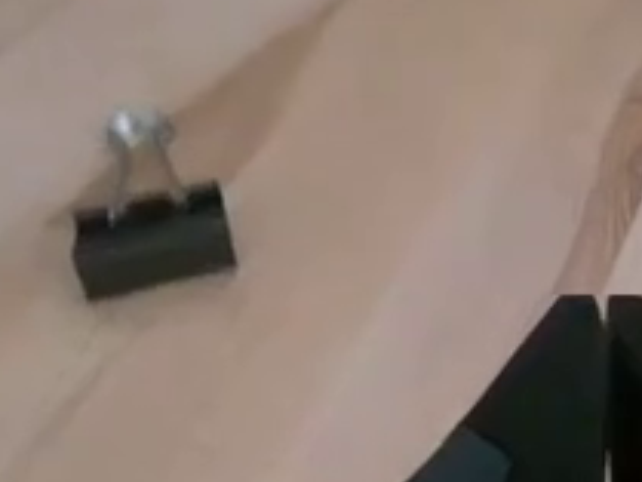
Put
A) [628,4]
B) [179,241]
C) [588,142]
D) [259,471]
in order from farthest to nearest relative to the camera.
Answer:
[628,4] → [588,142] → [179,241] → [259,471]

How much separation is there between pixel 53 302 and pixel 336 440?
0.232 feet

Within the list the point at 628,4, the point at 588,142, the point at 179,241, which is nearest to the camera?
the point at 179,241

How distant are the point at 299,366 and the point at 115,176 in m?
0.07

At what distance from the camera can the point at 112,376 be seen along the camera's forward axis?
216 millimetres

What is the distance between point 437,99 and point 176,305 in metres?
0.09

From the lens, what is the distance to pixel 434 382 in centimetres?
20.7

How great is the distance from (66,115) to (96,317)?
0.07m

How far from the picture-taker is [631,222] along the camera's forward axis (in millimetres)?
228

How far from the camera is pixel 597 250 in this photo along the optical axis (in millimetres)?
225

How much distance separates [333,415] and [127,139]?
0.10m

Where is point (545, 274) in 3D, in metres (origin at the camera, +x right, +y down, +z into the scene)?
(0.050, 0.008, 0.221)

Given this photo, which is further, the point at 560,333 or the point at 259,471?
the point at 259,471

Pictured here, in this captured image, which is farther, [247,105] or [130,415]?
[247,105]

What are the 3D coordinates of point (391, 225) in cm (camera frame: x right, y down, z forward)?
(1.7, -0.4, 23.4)

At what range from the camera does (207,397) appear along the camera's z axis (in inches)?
8.28

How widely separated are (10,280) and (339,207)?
7.2 cm

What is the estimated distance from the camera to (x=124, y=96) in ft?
0.89

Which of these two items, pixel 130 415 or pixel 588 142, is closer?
pixel 130 415

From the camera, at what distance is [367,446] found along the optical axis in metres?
0.20

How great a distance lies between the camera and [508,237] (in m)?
0.23

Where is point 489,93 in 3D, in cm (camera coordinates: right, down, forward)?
(4.5, -3.9, 26.0)

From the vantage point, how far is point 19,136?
0.864 ft
